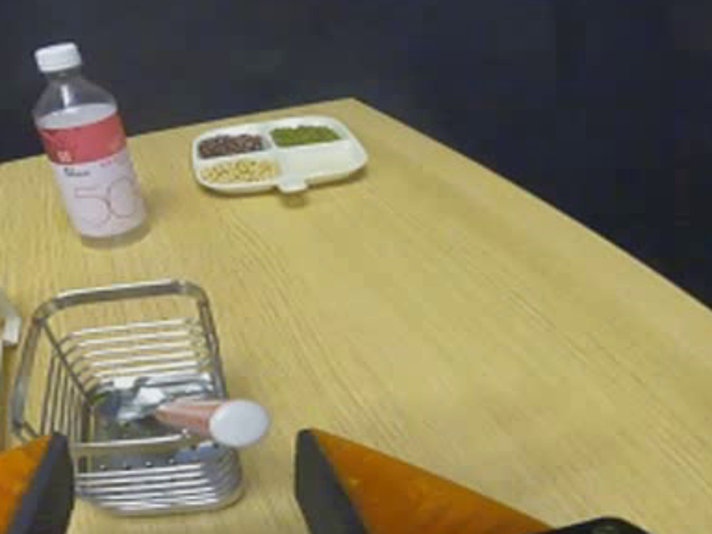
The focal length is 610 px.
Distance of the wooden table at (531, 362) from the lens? Approx. 12.9 in.
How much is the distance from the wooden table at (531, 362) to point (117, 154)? Approx. 12.4 in.
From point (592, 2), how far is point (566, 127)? Approx. 9.5 in.
